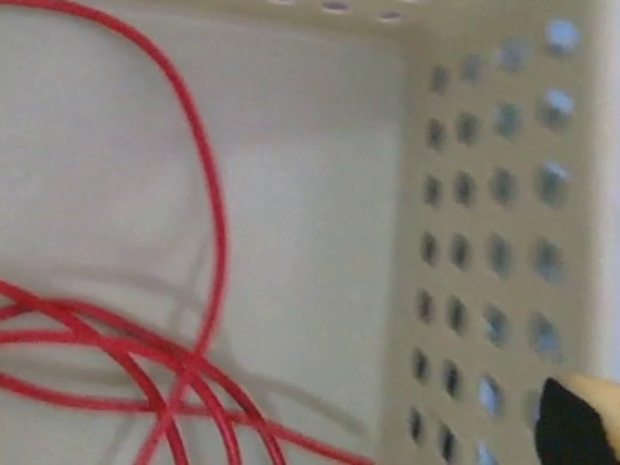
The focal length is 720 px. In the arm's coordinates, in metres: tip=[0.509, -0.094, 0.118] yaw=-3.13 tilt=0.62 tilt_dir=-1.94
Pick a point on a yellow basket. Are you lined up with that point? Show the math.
Yellow basket: pixel (402, 48)
Where the gripper would land, going straight down: (163, 327)
Error right in the image ~ 0.069 m
Error up in the image ~ 0.076 m
Image right, in the arm's axes = (cos(yaw), sin(yaw)) = (cos(-3.13), sin(-3.13)) = (-1.000, -0.012)
Image up, in the arm's axes = (-sin(yaw), cos(yaw)) = (0.012, -1.000)
Move = error right * image right + error up * image up = 0.069 * (-1.000, -0.012) + 0.076 * (0.012, -1.000) = (-0.068, -0.077) m
Goal = tip + move = (0.509, -0.094) + (-0.068, -0.077) = (0.441, -0.171) m
Distance to move = sqrt((-0.068)**2 + (-0.077)**2) = 0.103 m
Lined up (within 0.02 m)? 0.103 >= 0.02, so no
